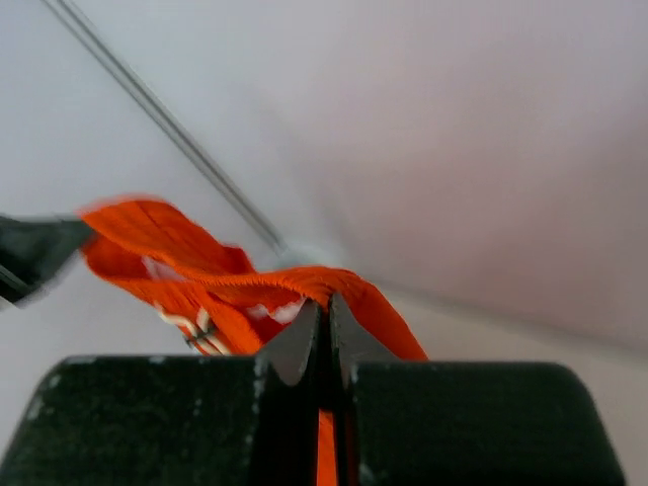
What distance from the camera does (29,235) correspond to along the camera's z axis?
0.34 meters

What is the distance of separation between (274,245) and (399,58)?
68.7 cm

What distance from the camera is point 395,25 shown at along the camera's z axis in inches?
13.67

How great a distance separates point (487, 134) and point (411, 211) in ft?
0.64

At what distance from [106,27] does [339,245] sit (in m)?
0.55

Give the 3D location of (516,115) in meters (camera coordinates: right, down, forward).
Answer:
(0.171, -0.113, 0.352)

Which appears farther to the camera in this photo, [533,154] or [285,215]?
[285,215]

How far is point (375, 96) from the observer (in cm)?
42.9

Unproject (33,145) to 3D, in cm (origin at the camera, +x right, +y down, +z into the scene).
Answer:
(-48.8, -16.2, 65.9)

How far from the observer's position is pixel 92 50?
2.268 feet

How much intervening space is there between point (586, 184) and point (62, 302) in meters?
0.83

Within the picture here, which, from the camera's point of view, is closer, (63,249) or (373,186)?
(63,249)

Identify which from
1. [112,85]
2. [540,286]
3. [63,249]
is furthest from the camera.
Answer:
[112,85]

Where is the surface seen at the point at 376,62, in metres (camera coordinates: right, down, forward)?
(0.049, -0.178, 0.391)

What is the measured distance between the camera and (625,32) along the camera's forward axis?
0.26m

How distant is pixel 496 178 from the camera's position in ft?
1.40

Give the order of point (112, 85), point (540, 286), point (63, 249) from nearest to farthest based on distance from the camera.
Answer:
1. point (63, 249)
2. point (540, 286)
3. point (112, 85)

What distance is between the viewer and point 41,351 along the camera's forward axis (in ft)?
2.33

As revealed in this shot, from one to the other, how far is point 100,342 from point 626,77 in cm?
88.3

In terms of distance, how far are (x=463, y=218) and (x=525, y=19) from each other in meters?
0.27

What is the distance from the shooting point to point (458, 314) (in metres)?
0.72

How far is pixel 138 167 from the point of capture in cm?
77.2
